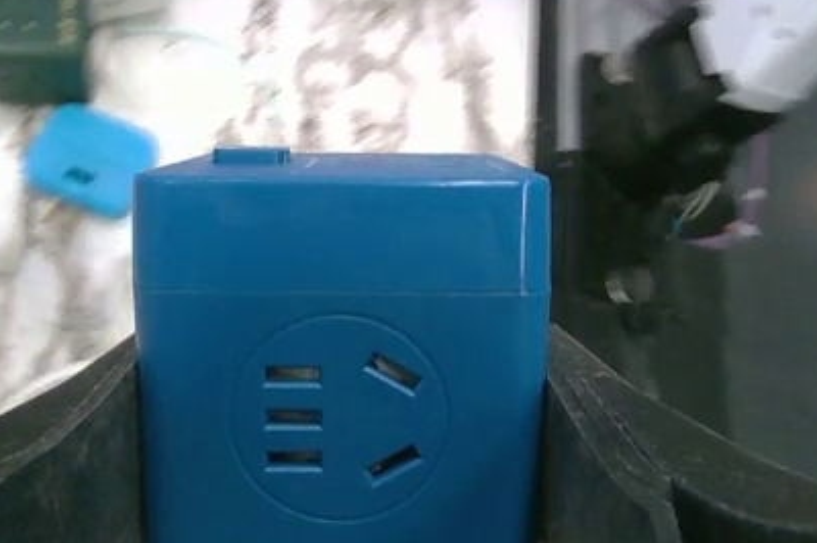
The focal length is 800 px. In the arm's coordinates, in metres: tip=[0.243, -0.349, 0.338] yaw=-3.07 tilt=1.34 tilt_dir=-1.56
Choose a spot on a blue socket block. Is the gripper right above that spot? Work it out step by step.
Blue socket block: pixel (340, 309)
Where the gripper would land: (359, 343)
Error right in the image: about -0.011 m
Error up in the image: about -0.009 m (measured parallel to the ground, though from here the point appears above the landing spot)
Image right, in the arm's axes = (cos(yaw), sin(yaw)) = (cos(-3.07), sin(-3.07)) = (-0.997, -0.072)
Image up, in the arm's axes = (-sin(yaw), cos(yaw)) = (0.072, -0.997)
Move = error right * image right + error up * image up = -0.011 * (-0.997, -0.072) + (-0.009) * (0.072, -0.997) = (0.010, 0.010) m
Goal = tip + move = (0.243, -0.349) + (0.010, 0.010) = (0.253, -0.339) m
Distance to move = sqrt(0.010^2 + 0.010^2) = 0.014 m
Lined up (within 0.02 m)? 0.014 < 0.02, so yes
